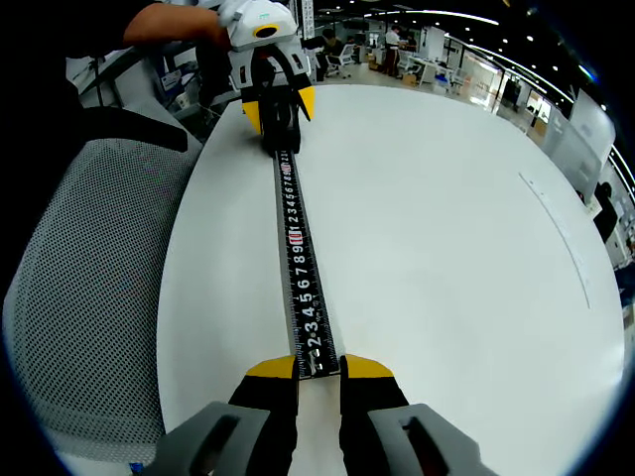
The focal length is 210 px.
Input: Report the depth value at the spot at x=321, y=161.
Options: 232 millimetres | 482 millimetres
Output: 232 millimetres
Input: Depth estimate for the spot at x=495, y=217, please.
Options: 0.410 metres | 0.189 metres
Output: 0.189 metres
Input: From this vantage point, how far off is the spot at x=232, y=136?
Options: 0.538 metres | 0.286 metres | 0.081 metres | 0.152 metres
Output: 0.286 metres
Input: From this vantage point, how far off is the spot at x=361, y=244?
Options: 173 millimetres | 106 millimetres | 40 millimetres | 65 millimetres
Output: 173 millimetres
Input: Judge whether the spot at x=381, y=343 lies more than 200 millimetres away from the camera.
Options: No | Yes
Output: No
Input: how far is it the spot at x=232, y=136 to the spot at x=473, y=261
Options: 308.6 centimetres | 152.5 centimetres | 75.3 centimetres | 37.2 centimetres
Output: 37.2 centimetres
